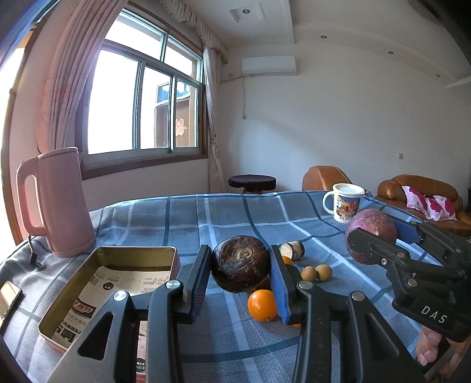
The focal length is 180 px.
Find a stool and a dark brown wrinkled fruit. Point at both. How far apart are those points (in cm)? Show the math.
Stool: pixel (254, 184), depth: about 219.8 cm
Dark brown wrinkled fruit: pixel (239, 259), depth: about 10.5 cm
Difference across the image: about 33.6 cm
Depth difference = 219.8 - 10.5 = 209.3 cm
Total distance = sqrt(difference across the image^2 + depth difference^2) = sqrt(33.6^2 + 209.3^2) = 212.0 cm
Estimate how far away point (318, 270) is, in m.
0.241
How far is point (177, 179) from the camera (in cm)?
189.7
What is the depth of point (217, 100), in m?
2.279
